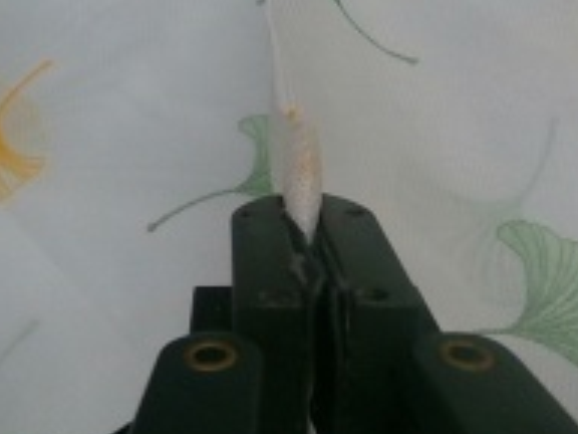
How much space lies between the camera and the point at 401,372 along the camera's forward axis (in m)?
0.078

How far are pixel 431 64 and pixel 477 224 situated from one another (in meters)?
0.061

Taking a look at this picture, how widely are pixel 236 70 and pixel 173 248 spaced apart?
0.228 ft

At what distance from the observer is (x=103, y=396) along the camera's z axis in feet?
0.552

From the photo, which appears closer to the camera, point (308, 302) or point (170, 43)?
point (308, 302)

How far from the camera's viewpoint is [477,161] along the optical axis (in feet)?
0.661

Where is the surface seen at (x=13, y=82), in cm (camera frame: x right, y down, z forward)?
(-9.7, -4.7, 22.3)

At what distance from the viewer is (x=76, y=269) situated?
0.612 ft

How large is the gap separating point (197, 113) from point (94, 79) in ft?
0.134

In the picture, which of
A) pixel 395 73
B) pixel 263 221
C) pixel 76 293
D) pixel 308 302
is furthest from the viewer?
pixel 395 73

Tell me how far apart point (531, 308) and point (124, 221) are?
11.7 centimetres

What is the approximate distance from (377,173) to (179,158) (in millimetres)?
62

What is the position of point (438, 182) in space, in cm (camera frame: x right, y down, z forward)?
(4.4, -1.0, 19.8)

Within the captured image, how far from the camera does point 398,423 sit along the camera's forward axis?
8.1 cm

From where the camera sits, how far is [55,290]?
7.23 inches

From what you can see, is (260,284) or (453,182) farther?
(453,182)

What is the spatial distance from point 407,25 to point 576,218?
0.087m

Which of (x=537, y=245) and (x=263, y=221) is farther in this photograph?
(x=537, y=245)

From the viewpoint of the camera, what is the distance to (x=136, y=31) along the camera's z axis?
23.4cm

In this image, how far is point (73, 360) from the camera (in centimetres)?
17.3

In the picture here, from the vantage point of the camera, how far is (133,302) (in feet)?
0.593

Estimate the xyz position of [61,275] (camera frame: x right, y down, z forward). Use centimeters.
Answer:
(-6.6, 1.7, 18.6)

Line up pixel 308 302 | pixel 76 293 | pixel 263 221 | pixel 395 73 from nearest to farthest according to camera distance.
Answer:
pixel 308 302
pixel 263 221
pixel 76 293
pixel 395 73
